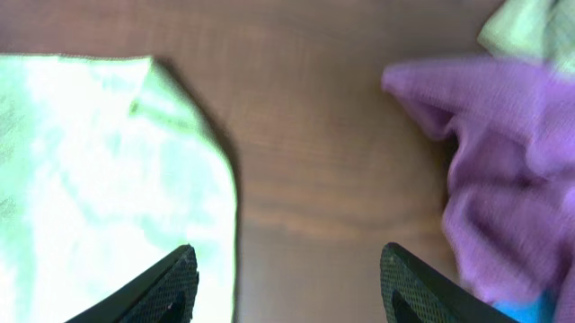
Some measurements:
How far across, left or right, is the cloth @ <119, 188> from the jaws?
left 14.5 cm
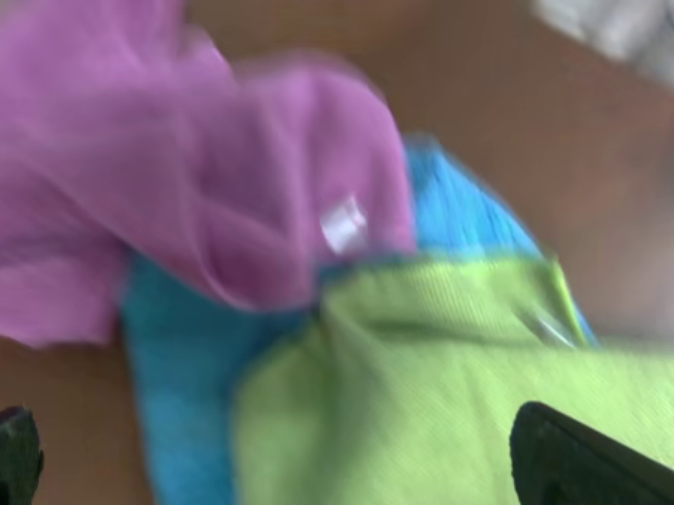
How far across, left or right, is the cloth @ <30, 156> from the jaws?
left 10.9 cm
